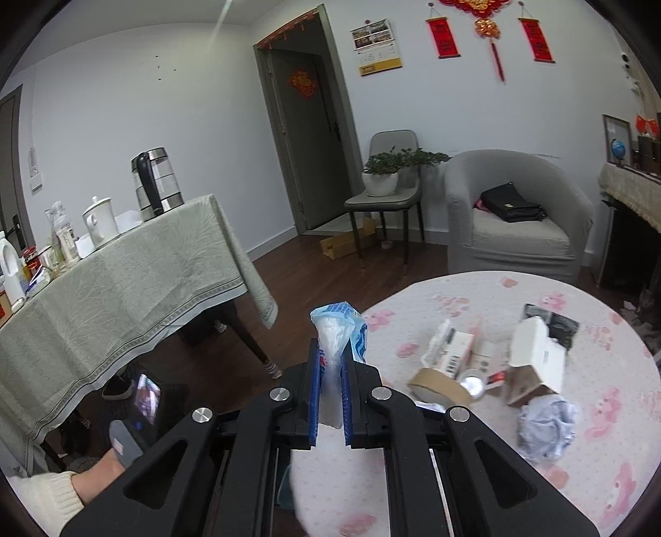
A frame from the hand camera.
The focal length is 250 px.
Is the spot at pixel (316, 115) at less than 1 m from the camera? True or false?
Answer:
False
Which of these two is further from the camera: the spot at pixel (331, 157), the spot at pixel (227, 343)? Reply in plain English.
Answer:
Probably the spot at pixel (331, 157).
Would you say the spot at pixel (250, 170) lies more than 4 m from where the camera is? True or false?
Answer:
False
